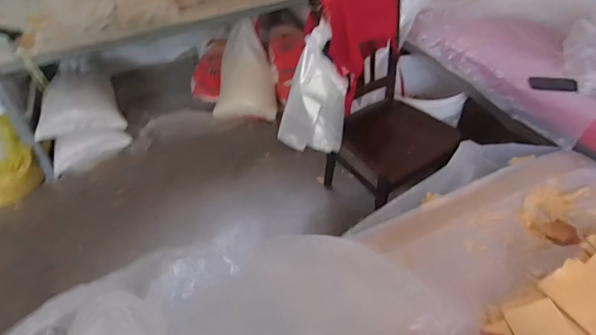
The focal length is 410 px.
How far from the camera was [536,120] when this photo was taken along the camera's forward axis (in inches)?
57.88

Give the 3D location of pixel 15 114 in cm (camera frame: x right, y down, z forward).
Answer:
(-132.7, -24.9, 193.2)

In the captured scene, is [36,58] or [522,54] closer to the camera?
[522,54]

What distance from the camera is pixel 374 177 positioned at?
1654mm

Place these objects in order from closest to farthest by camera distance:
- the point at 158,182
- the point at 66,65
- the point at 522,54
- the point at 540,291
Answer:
the point at 540,291 < the point at 522,54 < the point at 158,182 < the point at 66,65

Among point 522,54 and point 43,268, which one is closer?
point 522,54

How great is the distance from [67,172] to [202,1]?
1.138 meters

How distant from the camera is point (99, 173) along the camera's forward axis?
7.089ft

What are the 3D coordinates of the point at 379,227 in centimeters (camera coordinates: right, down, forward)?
(25.4, 18.7, 128.3)

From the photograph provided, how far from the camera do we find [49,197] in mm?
2056

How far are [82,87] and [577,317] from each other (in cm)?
238.9

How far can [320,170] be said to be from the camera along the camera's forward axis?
209.8 centimetres

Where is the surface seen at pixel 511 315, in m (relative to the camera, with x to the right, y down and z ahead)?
(0.497, 0.344, 0.957)

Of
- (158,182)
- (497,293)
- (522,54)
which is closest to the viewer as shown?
(497,293)

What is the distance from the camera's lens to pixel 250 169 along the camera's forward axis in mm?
2172

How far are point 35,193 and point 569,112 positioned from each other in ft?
7.850

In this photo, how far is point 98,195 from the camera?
2056 mm

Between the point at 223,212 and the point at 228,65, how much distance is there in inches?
37.10

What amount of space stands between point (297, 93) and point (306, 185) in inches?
24.63

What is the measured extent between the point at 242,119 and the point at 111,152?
0.728 metres

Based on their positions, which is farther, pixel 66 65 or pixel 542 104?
pixel 66 65

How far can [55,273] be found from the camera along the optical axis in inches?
72.16

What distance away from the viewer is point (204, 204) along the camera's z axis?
2.028 metres
